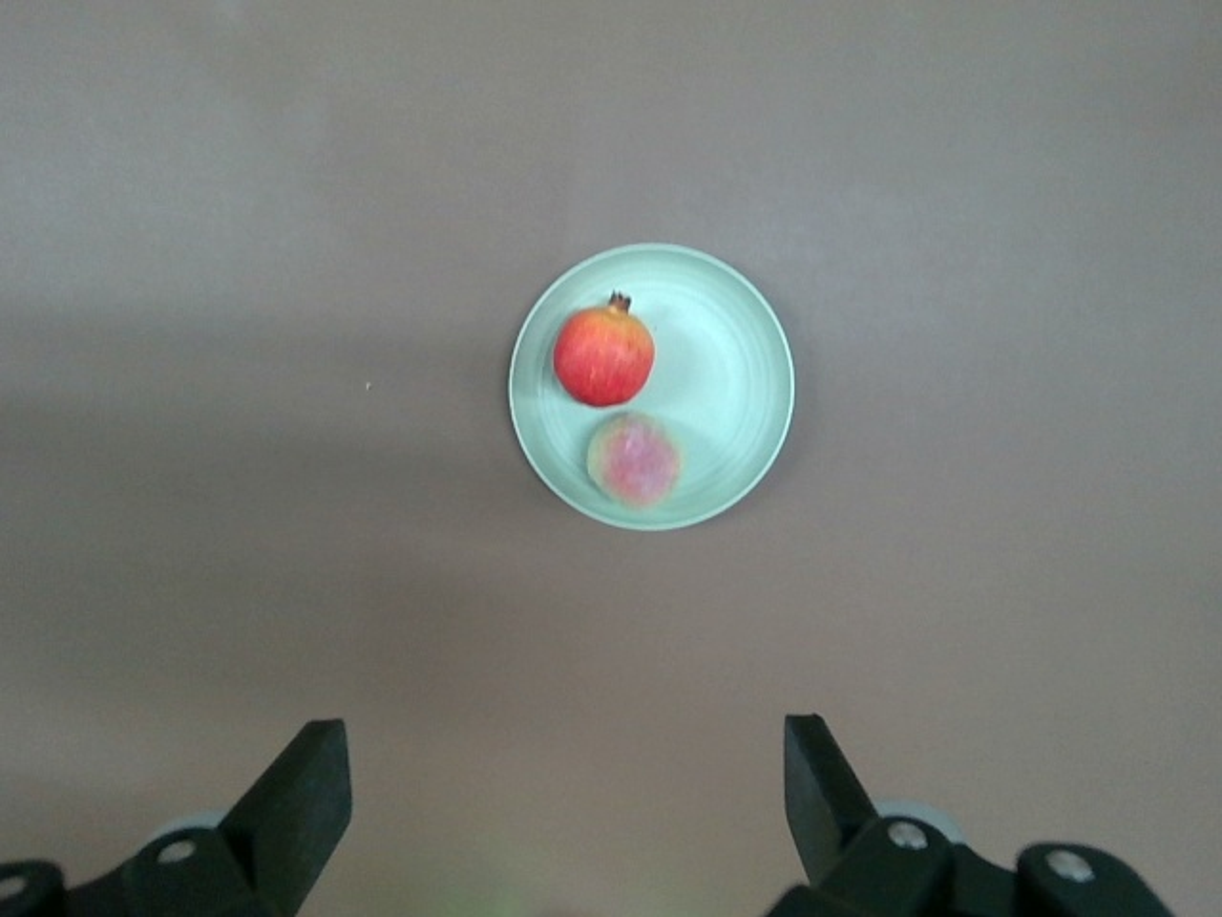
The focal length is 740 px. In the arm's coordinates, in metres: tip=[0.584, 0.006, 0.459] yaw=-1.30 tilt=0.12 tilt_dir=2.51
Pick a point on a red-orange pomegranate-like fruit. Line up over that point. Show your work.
Red-orange pomegranate-like fruit: at (604, 344)
Where the gripper would land: (647, 436)
Offset right in the picture: about -0.030 m
Offset up in the picture: about 0.071 m
Picture right, in the arm's axes = (cos(yaw), sin(yaw)) = (cos(-1.30), sin(-1.30)) = (0.267, -0.964)
Picture up, in the arm's axes = (-sin(yaw), cos(yaw)) = (0.964, 0.267)
Move = offset right * picture right + offset up * picture up = -0.030 * (0.267, -0.964) + 0.071 * (0.964, 0.267) = (0.060, 0.048) m
Goal = tip + move = (0.584, 0.006) + (0.060, 0.048) = (0.644, 0.054) m
Distance to move = sqrt(0.060^2 + 0.048^2) = 0.077 m
Lined up already (within 0.02 m)? 0.077 >= 0.02, so no
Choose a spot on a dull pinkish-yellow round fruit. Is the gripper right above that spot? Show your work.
Dull pinkish-yellow round fruit: at (634, 459)
Where the gripper would land: (647, 436)
Offset right in the picture: about -0.010 m
Offset up in the picture: about -0.016 m
Picture right, in the arm's axes = (cos(yaw), sin(yaw)) = (cos(-1.30), sin(-1.30)) = (0.267, -0.964)
Picture up, in the arm's axes = (-sin(yaw), cos(yaw)) = (0.964, 0.267)
Move = offset right * picture right + offset up * picture up = -0.010 * (0.267, -0.964) + (-0.016) * (0.964, 0.267) = (-0.018, 0.005) m
Goal = tip + move = (0.584, 0.006) + (-0.018, 0.005) = (0.566, 0.011) m
Distance to move = sqrt((-0.018)^2 + 0.005^2) = 0.019 m
Lined up (within 0.02 m)? 0.019 < 0.02, so yes
